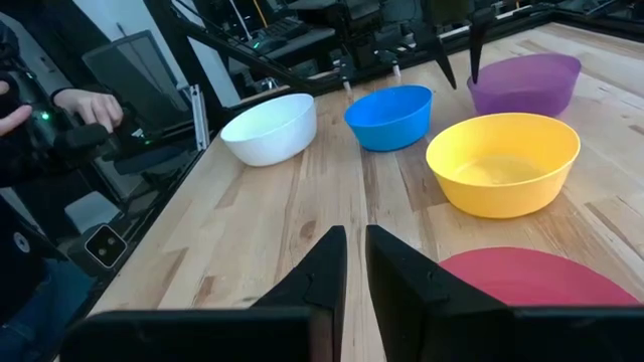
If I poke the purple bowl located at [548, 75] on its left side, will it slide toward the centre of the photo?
No.
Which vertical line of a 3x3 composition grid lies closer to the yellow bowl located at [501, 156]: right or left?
Right.
